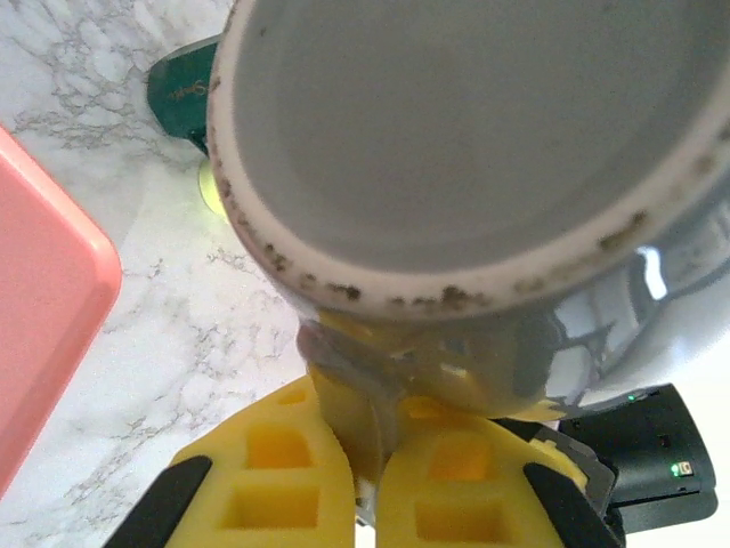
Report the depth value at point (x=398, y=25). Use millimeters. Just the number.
69
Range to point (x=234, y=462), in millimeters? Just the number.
62
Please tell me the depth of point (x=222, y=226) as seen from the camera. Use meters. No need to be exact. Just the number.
0.45
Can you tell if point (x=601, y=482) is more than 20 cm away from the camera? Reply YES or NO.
NO
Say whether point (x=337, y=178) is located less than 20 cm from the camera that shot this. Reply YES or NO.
YES
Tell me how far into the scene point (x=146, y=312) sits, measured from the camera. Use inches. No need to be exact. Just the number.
14
